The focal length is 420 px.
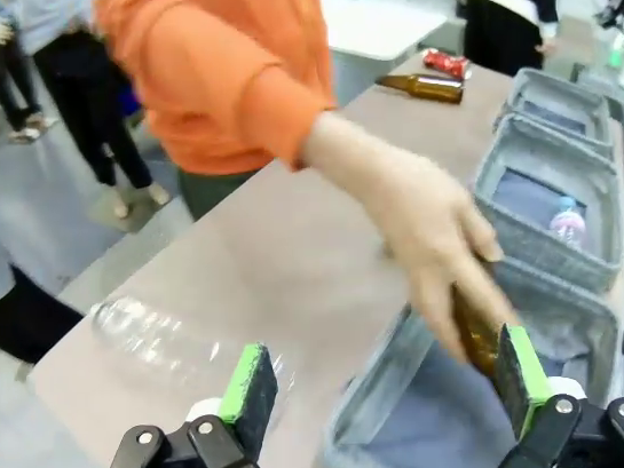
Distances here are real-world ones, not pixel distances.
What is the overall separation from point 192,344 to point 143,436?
0.373 m

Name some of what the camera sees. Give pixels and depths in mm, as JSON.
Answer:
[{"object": "red can", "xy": [445, 63], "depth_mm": 952}]

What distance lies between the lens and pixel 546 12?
3.561 feet

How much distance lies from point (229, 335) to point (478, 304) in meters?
0.278

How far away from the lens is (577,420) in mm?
78

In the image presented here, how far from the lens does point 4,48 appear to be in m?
2.093

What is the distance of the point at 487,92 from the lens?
0.902 meters

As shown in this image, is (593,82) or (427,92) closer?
(427,92)

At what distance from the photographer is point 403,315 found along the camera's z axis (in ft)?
1.254

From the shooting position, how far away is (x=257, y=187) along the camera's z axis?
0.643 metres

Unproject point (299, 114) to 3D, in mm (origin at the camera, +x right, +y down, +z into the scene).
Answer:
(-10, -96, 325)

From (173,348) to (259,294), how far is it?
0.122 meters

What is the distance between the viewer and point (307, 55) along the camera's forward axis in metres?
0.635

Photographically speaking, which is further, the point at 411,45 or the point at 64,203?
the point at 64,203

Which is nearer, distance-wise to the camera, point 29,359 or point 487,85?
point 487,85

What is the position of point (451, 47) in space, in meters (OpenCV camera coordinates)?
(1.101, -1.471, 2.923)

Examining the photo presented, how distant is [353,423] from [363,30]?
1228 millimetres

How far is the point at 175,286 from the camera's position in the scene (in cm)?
50.3
